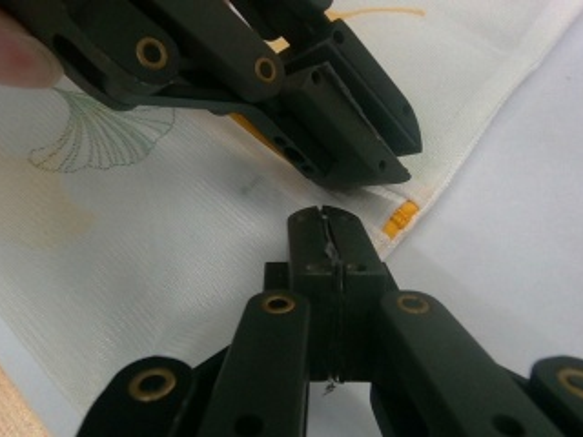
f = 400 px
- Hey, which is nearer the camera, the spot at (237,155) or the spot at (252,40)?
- The spot at (252,40), by the look of it.
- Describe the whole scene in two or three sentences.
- A white, finely textured fabric item with a stitched fan-shaped leaf design and orange trim lies on a pale surface. Dark jointed gripper fingers reach in from the bottom, and a similar dark mechanism extends over the fabric from the top. Part of a person's finger is visible at the upper left.
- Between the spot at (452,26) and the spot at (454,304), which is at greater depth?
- I think the spot at (452,26).
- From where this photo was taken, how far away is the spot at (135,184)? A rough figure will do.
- It's 126 millimeters away.
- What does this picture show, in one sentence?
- It shows two dark gripper mechanisms over a white fabric item with orange details and a stitched leaf design.
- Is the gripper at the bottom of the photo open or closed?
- Closed, or very nearly so.
